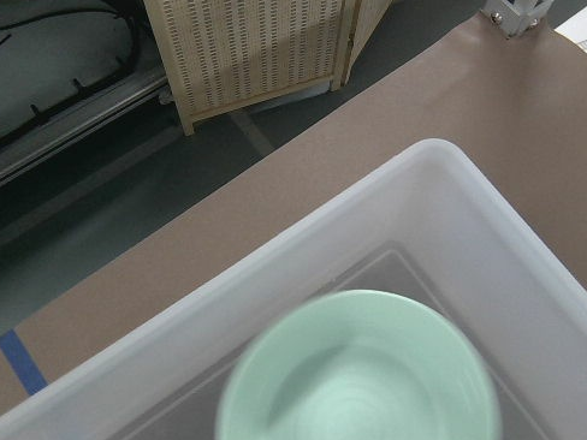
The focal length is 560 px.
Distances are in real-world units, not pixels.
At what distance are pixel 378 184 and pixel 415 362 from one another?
104 mm

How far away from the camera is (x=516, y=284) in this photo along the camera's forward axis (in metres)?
0.250

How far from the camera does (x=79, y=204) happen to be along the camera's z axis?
1282 mm

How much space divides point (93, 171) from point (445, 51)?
3.570 feet

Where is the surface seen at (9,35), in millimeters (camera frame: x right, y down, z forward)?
(-639, -416, 1286)

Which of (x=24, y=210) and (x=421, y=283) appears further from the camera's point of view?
(x=24, y=210)

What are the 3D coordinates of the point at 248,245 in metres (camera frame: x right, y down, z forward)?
(-0.026, 0.015, 0.327)

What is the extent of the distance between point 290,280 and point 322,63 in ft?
3.611

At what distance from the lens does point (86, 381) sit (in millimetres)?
207

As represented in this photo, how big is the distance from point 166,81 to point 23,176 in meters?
0.390

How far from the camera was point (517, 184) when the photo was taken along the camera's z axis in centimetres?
34.6

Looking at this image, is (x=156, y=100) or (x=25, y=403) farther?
(x=156, y=100)

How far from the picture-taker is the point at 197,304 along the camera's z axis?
0.215 metres

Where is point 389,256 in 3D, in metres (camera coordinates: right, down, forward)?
(0.056, 0.022, 0.327)

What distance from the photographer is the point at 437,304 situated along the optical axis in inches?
12.51

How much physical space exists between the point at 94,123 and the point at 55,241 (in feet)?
0.888

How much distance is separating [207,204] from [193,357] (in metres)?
0.098

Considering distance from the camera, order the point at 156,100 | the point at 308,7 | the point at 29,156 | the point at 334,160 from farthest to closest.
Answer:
the point at 156,100 → the point at 29,156 → the point at 308,7 → the point at 334,160

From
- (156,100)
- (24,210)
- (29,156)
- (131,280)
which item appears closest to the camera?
(131,280)

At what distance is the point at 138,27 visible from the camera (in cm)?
127.6

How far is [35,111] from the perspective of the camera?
1.216 m

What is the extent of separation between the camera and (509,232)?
0.232 metres
